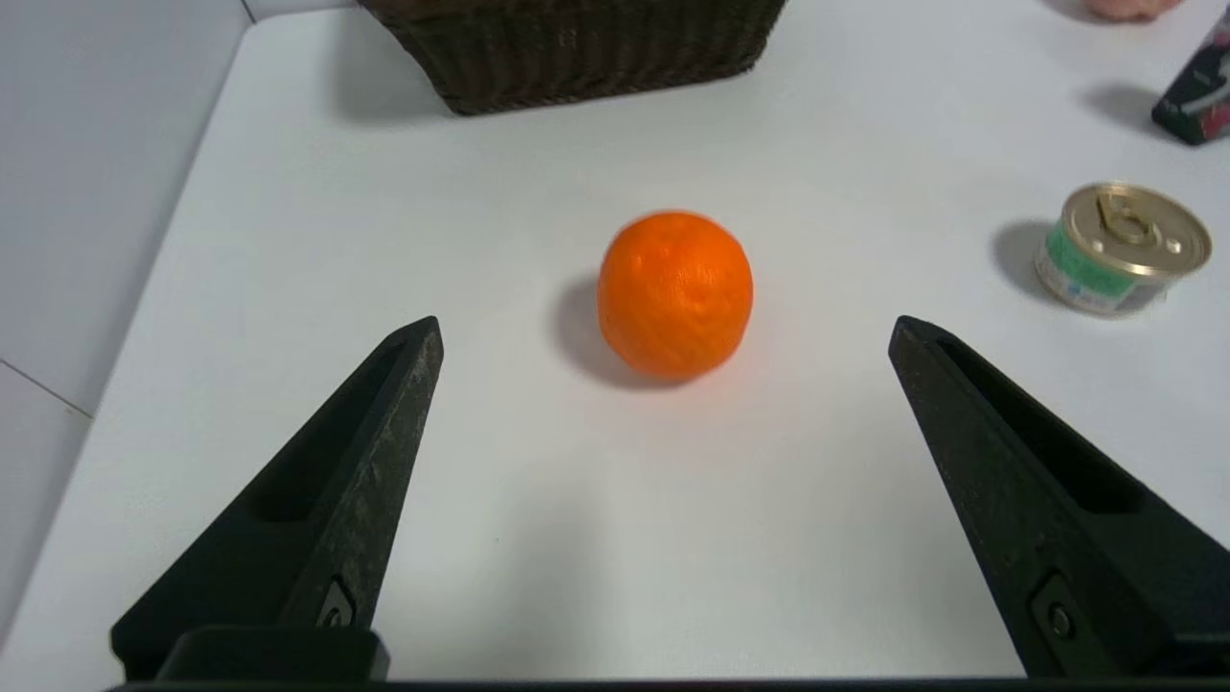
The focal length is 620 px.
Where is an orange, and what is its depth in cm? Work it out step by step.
Position in the image: (676, 272)
Opposite edges: (648, 373), (700, 217)
Size in pixels = sqrt((700 - 648)**2 + (373 - 217)**2) = 164 px
Real size ~ 7.4 cm
Distance = focal length * real size / size in pixels = 620 * 7.4 / 164 = 28.0 cm
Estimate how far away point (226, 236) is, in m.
0.392
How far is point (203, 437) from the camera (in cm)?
31.2
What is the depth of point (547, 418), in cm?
30.7
